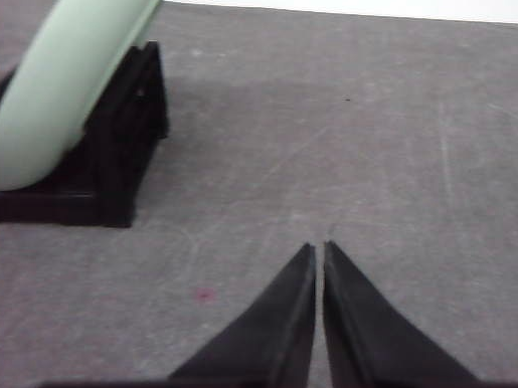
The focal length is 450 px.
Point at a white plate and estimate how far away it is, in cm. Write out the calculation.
Location: (103, 17)
Edges: (41, 26), (113, 71)
Apparent size = √((113 - 41)² + (71 - 26)²) = 85 px
True size ≈ 4.2 cm
Depth = focal length · true size / apparent size = 450 · 4.2 / 85 = 22.2 cm
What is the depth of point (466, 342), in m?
0.234
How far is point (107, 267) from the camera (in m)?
0.259
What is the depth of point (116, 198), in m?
0.277
